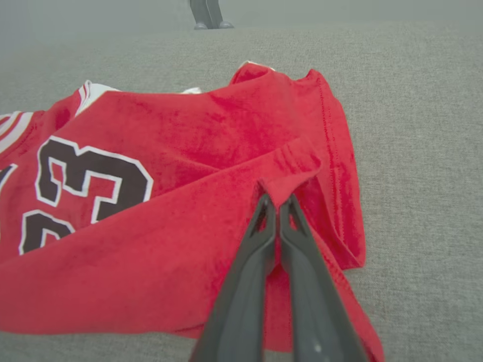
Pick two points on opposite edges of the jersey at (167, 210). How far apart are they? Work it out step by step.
Physical size ≈ 14.1 cm
Opposite edges: (158, 331), (176, 94)
Size in the image = √((176 - 158)² + (331 - 94)²) = 238 px
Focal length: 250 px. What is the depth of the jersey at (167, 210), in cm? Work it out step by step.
Distance = focal length × physical size / size in the image = 250 × 14.1 / 238 = 14.8 cm
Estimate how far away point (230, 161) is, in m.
0.164
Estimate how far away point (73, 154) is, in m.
0.143
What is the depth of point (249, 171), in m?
0.140
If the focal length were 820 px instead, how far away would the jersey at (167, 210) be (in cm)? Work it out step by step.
Distance = focal length × physical size / size in the image = 820 × 14.1 / 238 = 48.6 cm
